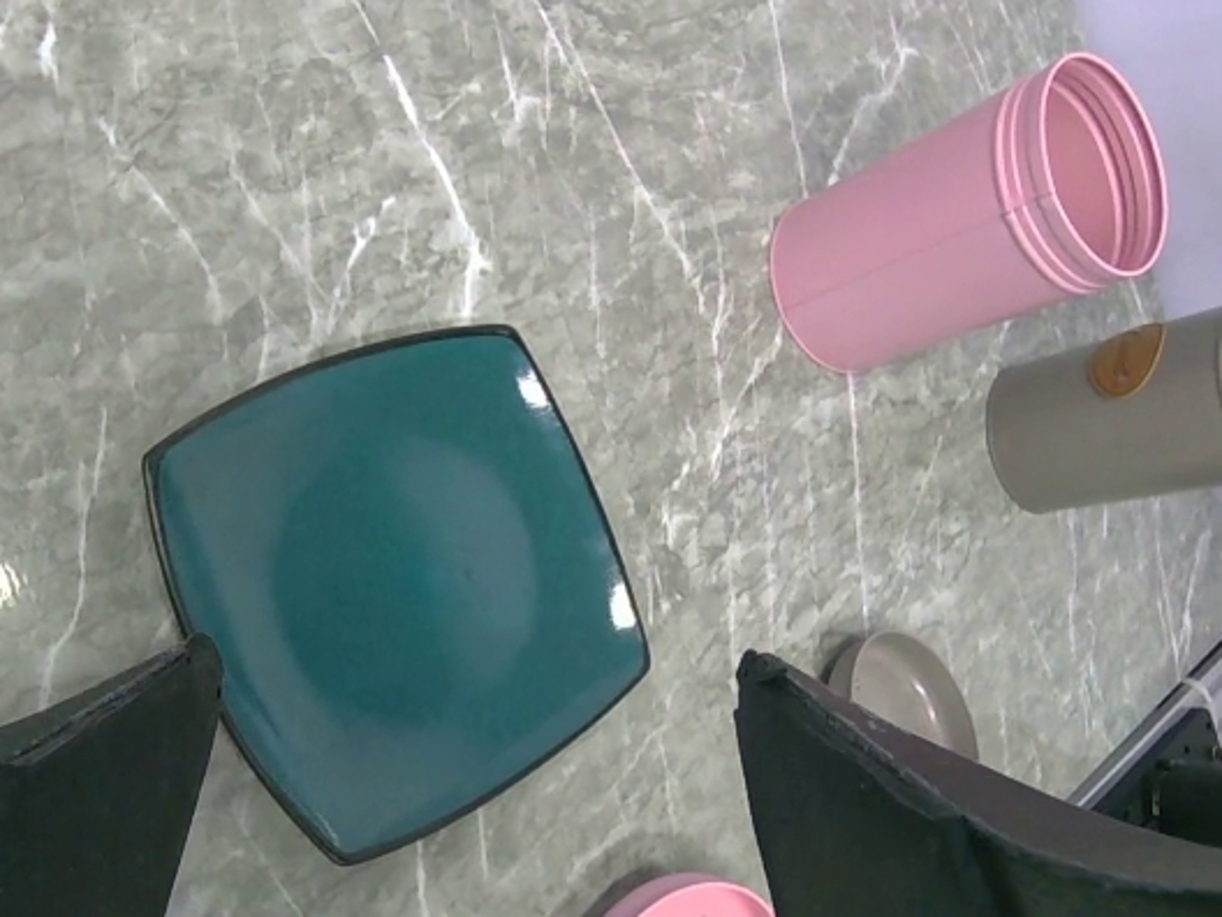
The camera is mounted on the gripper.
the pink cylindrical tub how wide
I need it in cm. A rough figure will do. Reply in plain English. The pink cylindrical tub is approximately 9 centimeters in width.
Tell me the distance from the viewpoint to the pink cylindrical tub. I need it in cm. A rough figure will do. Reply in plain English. In camera coordinates, the pink cylindrical tub has a depth of 39 centimeters.
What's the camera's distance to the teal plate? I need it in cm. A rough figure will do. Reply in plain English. From where the picture was taken, the teal plate is about 36 centimeters away.
